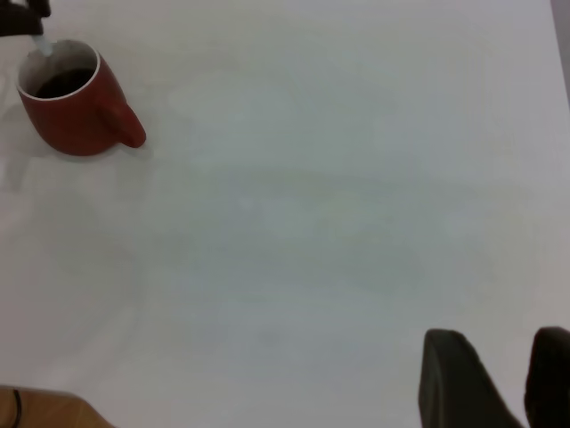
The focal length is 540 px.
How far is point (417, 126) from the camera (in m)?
0.592
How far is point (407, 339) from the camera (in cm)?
47.9
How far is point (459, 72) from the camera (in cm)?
62.8
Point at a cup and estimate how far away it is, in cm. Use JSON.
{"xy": [77, 117], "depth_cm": 52.2}
